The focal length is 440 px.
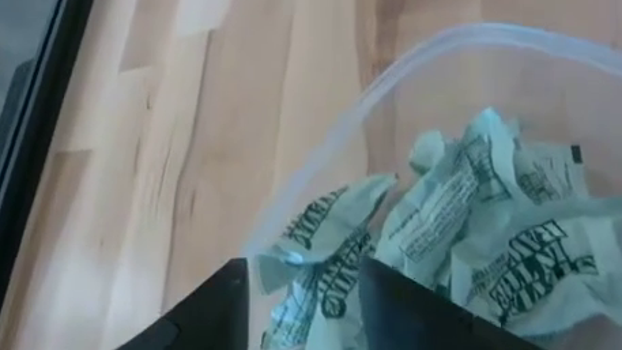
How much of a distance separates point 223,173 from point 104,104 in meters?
0.12

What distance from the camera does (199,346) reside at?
6.2cm

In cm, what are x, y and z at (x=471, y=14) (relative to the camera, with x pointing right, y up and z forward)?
(6.5, 6.5, 19.1)

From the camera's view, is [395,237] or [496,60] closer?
[395,237]

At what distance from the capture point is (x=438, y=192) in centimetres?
13.2

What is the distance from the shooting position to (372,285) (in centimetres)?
9.5

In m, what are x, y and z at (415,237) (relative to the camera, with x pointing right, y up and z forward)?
(0.030, -0.018, 0.131)

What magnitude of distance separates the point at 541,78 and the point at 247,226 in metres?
0.13

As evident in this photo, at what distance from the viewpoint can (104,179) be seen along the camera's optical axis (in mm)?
252

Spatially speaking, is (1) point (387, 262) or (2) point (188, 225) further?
(2) point (188, 225)

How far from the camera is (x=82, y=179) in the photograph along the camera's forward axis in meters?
0.26

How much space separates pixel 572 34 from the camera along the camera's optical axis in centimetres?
17.1

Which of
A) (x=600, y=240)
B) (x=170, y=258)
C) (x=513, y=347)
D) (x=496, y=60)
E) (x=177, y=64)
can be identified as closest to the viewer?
(x=513, y=347)

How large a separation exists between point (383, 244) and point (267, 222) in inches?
2.86

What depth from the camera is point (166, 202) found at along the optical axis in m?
0.23

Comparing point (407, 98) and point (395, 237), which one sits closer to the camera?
point (395, 237)

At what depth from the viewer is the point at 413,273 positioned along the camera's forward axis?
0.429 feet

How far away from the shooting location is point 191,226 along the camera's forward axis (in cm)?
21.2

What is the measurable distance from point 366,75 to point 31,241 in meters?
0.23

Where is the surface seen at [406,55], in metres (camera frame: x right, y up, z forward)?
(0.040, 0.051, 0.197)

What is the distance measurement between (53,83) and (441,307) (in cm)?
31.3

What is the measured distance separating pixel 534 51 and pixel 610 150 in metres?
0.05

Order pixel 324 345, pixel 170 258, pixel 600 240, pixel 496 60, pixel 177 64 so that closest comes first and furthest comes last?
pixel 600 240
pixel 324 345
pixel 496 60
pixel 170 258
pixel 177 64
